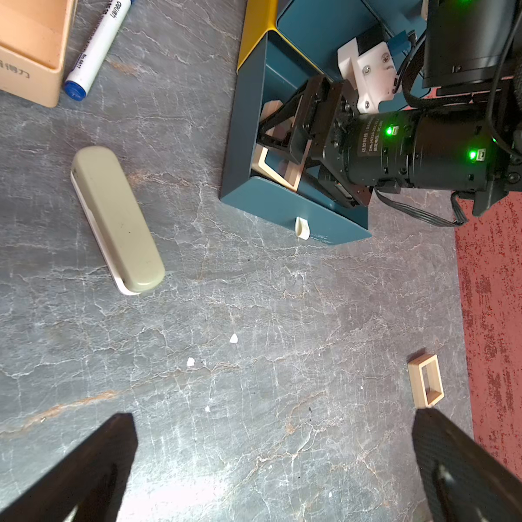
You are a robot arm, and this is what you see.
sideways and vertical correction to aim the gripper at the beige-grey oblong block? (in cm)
11.3 cm to the left, 1.6 cm up
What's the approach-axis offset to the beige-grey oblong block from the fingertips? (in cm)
13.6 cm
